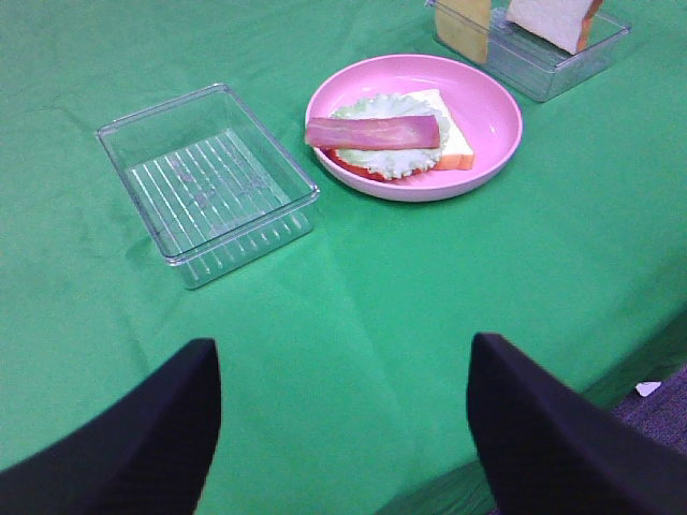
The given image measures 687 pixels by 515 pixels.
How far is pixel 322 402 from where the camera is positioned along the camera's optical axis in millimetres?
368

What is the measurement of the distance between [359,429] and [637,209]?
31.9 centimetres

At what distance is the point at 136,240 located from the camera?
1.535 feet

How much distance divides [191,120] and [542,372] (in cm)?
50.1

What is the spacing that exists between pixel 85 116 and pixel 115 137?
11.2 cm

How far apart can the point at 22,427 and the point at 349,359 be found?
228 millimetres

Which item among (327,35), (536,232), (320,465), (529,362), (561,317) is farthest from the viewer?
(327,35)

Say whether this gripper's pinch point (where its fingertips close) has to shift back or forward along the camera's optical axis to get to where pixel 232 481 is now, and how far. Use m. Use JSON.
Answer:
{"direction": "forward", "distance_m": 0.216}

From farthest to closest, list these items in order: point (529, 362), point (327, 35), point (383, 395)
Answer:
point (327, 35), point (383, 395), point (529, 362)

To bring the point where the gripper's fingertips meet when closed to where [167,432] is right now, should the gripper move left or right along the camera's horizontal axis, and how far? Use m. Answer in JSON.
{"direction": "left", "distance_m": 0.029}

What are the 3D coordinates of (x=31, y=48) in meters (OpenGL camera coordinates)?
(-0.396, 0.237, -0.683)

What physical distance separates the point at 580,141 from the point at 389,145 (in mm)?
201

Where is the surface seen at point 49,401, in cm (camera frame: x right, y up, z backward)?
(-20.4, -11.8, -37.4)

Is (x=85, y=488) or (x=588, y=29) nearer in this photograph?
(x=85, y=488)

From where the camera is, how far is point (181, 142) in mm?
547

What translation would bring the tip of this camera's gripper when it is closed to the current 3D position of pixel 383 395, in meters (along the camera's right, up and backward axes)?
(0.030, -0.081, -0.250)

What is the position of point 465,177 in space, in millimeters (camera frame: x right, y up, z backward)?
(117, 53, -499)

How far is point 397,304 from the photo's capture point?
419 millimetres

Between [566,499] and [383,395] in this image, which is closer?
[566,499]

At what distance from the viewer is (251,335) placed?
403mm

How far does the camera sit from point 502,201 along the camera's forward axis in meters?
0.487

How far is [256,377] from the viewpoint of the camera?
382 millimetres

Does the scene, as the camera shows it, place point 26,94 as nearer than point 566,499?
No

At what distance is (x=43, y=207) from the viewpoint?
498 mm

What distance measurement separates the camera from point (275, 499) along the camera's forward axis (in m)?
0.330

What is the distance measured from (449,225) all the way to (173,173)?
0.891 feet

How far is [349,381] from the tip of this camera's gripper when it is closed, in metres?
0.268
